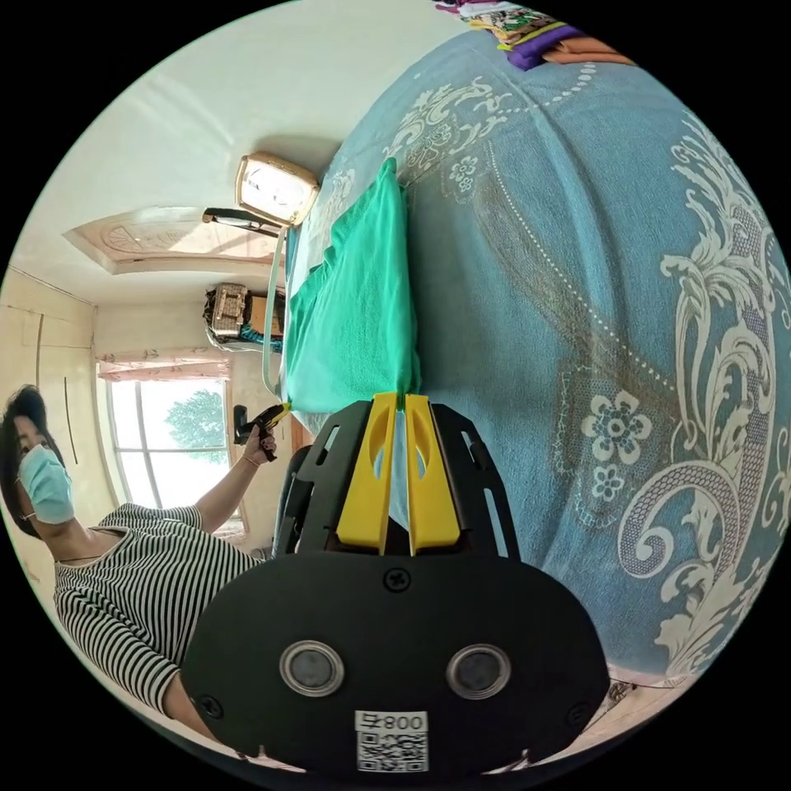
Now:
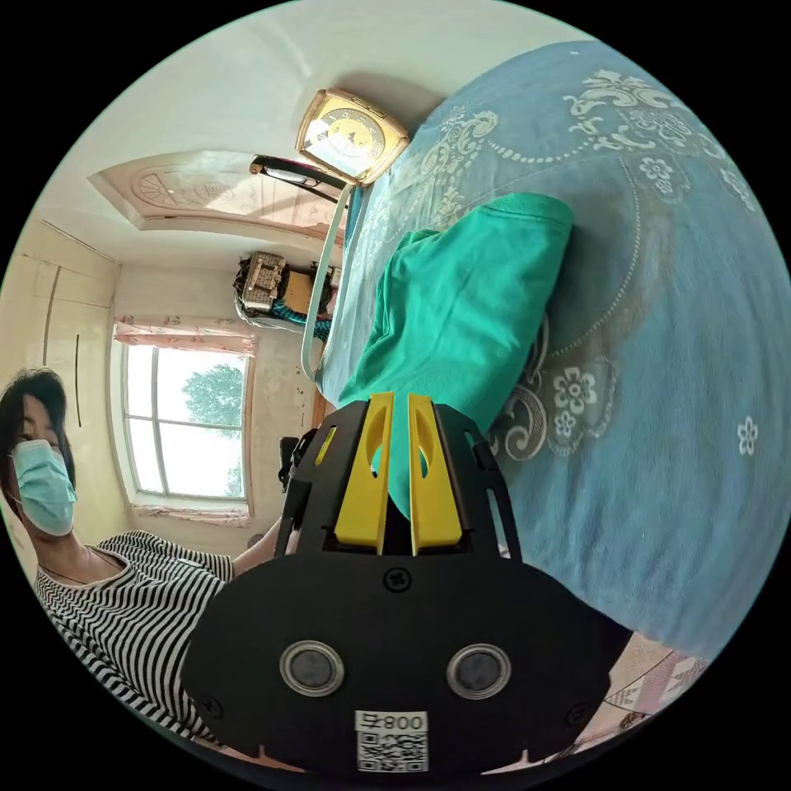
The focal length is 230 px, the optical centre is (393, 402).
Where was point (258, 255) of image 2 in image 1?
[222, 286]
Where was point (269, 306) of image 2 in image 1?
[237, 331]
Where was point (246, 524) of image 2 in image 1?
[243, 540]
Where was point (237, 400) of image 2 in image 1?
[220, 424]
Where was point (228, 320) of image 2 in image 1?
[202, 347]
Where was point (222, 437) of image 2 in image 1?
[210, 463]
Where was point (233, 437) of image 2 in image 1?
[221, 462]
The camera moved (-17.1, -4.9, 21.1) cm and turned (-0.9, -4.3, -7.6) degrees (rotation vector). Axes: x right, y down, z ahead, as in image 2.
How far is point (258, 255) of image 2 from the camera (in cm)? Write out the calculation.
Same point in image 1: (222, 286)
Lens distortion: too large to triangulate
Estimated depth ≈ 159.0 cm
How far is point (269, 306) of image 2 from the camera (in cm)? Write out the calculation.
Same point in image 1: (237, 331)
Lens distortion: too large to triangulate
Estimated depth ≈ 180.8 cm
